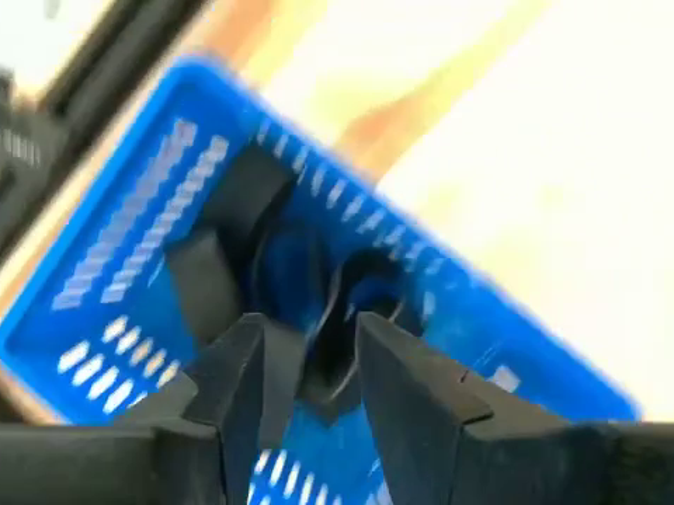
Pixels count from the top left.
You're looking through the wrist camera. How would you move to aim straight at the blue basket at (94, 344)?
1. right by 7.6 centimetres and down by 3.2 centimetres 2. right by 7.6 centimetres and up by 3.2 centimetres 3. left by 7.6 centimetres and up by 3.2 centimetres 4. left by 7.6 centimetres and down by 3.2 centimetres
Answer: 4. left by 7.6 centimetres and down by 3.2 centimetres
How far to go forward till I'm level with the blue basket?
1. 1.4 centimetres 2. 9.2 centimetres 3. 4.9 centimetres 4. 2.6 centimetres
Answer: 3. 4.9 centimetres
